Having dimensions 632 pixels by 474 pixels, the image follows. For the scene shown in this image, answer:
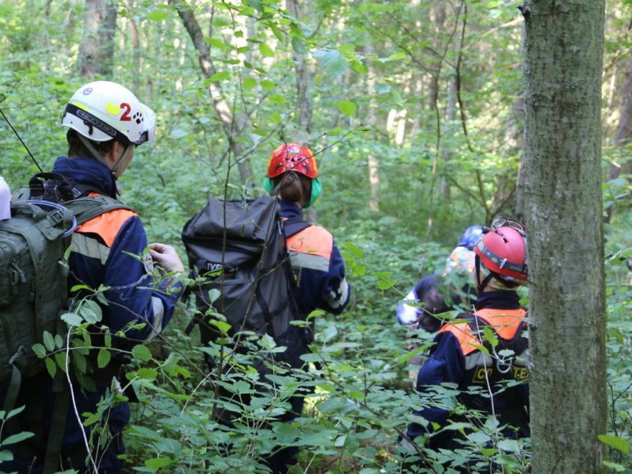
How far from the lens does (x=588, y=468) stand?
1675 mm

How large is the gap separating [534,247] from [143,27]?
8.77 m

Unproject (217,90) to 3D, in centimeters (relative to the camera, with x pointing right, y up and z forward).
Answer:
(-107, 159, 626)

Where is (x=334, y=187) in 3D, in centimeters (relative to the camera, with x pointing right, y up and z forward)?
(36, 97, 1128)

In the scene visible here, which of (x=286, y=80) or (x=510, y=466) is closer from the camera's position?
(x=510, y=466)

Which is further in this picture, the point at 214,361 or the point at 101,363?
the point at 214,361

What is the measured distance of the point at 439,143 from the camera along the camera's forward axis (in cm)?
918

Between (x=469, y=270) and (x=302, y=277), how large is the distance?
95 centimetres

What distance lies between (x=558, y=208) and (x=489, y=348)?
1.47m

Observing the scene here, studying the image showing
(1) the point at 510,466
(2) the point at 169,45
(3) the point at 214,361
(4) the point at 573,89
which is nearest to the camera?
(4) the point at 573,89

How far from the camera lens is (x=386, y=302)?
726 centimetres

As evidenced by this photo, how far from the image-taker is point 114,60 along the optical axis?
470 inches

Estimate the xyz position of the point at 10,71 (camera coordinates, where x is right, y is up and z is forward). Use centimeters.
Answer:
(-320, 173, 598)

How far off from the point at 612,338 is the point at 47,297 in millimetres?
3268

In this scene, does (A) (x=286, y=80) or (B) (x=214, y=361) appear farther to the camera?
(A) (x=286, y=80)

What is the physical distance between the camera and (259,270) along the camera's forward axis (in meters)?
2.79

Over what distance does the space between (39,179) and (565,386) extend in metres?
2.09

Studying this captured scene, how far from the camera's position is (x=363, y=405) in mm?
2061

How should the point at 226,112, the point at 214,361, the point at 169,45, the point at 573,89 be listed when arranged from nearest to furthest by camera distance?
the point at 573,89, the point at 214,361, the point at 226,112, the point at 169,45

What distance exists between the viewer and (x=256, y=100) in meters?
9.88

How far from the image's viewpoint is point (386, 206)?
13.0 meters

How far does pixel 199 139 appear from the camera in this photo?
6.58 meters

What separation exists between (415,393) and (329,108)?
10.3 metres
